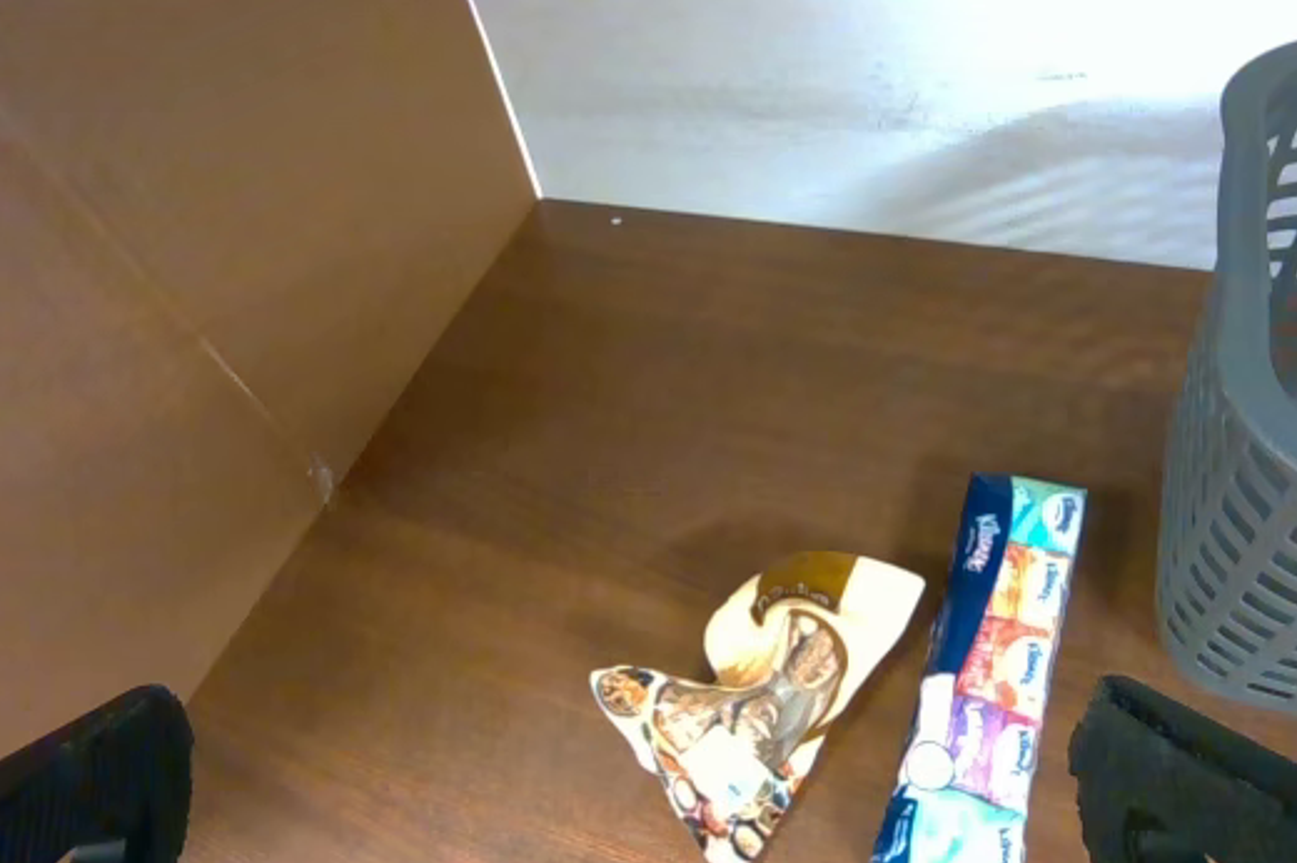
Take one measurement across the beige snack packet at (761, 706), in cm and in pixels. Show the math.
Real span ~ 19.7 cm
Endpoints: (659, 778), (916, 598)
Span in the image = sqrt((916 - 659)**2 + (778 - 598)**2) = 314 px
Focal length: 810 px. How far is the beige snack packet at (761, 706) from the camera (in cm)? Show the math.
Depth = focal length * real span / span in the image = 810 * 19.7 / 314 = 50.8 cm
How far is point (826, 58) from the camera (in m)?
0.673
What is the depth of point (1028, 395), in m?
0.647
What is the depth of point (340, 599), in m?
0.653
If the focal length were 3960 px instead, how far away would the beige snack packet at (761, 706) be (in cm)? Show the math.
Depth = focal length * real span / span in the image = 3960 * 19.7 / 314 = 248.4 cm
